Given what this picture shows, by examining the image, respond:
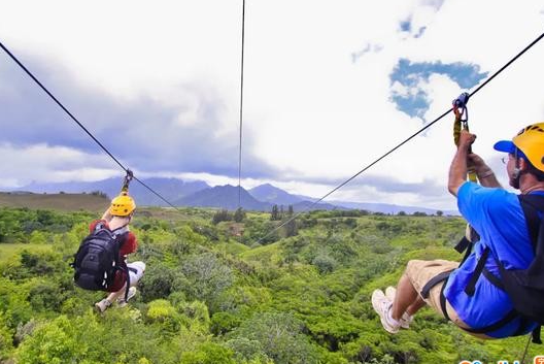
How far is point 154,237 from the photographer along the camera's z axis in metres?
52.6

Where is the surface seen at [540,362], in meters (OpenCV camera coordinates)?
(20.63, 13.90, 26.97)

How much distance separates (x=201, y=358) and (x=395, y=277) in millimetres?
40724

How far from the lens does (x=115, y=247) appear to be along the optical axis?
4111mm

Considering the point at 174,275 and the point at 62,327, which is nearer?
the point at 62,327

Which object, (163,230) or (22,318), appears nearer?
(22,318)

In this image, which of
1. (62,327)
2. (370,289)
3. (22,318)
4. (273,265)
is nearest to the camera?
(62,327)

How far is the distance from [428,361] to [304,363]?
1326 cm

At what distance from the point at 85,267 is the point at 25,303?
28.8 meters

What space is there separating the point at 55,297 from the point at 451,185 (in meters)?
34.3

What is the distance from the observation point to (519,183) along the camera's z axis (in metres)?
2.14

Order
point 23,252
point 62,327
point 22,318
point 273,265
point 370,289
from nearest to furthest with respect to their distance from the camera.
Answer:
1. point 62,327
2. point 22,318
3. point 23,252
4. point 370,289
5. point 273,265

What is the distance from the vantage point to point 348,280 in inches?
2267

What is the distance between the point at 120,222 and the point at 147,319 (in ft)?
92.9

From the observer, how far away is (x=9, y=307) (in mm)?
23848

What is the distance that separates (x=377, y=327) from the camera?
125ft

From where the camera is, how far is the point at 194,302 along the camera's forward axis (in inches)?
1312

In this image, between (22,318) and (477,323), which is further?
(22,318)

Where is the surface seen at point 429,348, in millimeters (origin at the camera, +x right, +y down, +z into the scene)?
(15942, 16900, 35231)

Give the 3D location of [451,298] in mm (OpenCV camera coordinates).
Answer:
(1174, 763, 2265)

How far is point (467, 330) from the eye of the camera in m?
2.40

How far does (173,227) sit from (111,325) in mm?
45433

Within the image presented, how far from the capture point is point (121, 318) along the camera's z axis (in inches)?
1019
